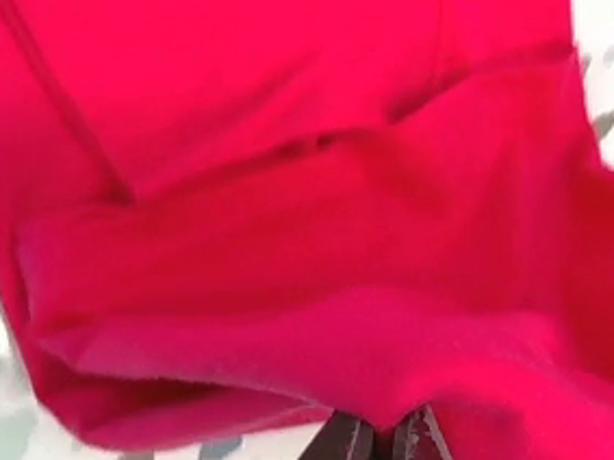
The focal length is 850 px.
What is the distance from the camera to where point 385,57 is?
30.4 centimetres

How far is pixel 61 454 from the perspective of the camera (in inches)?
10.87

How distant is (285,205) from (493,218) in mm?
81

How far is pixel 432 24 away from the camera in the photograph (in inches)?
12.26

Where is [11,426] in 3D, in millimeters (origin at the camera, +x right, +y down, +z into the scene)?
(-88, 60, 268)

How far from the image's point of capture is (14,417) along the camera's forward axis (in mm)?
268

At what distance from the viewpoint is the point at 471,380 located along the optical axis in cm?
15.7

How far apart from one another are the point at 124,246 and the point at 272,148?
58 millimetres

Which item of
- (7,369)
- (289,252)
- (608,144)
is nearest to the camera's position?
(7,369)

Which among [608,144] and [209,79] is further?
[608,144]

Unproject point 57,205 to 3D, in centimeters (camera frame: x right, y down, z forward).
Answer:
(-7.2, -0.7, 26.1)

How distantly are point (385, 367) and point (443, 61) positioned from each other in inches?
7.66

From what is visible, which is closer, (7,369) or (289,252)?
(7,369)

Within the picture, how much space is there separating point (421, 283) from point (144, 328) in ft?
0.343

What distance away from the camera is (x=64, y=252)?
0.841 feet

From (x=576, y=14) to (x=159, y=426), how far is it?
0.240 metres

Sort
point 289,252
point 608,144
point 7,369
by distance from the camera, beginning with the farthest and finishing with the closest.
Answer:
point 608,144 > point 289,252 > point 7,369

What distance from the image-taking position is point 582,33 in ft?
1.176

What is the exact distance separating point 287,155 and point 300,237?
0.028 metres

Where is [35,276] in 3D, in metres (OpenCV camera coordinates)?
(-0.076, 0.014, 0.253)

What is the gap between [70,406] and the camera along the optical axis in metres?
0.266

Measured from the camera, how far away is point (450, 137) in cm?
31.2
